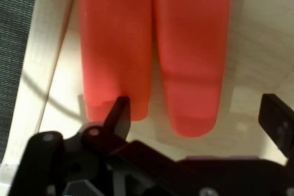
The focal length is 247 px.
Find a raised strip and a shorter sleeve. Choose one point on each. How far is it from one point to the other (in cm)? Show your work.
Raised strip: pixel (41, 51), depth ≈ 15.3 cm
Shorter sleeve: pixel (194, 54), depth ≈ 13.9 cm
Gap across the image ≈ 9.3 cm
Depth gap = 15.3 - 13.9 = 1.4 cm
Distance = √(gap across the image² + depth gap²) = √(9.3² + 1.4²) = 9.4 cm
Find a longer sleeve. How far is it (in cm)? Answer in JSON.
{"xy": [115, 34], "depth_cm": 13.3}
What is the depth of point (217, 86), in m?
0.15
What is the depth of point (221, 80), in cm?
15.2
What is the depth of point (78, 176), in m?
0.11
